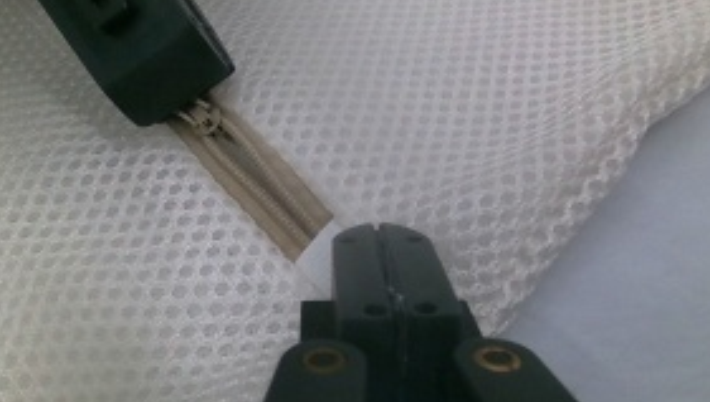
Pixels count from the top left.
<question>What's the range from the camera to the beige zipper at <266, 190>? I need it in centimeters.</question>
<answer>Close to 10.4 centimeters.</answer>
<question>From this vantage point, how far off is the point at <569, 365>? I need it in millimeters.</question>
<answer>Its depth is about 114 millimeters.</answer>
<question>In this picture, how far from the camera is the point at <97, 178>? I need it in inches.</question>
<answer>The point at <97, 178> sits about 4.1 inches away.</answer>
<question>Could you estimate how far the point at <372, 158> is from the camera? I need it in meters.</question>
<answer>Around 0.110 meters.</answer>
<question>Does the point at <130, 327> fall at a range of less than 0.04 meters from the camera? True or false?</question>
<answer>False.</answer>
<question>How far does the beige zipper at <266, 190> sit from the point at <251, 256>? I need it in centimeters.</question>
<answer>Roughly 1.4 centimeters in a straight line.</answer>
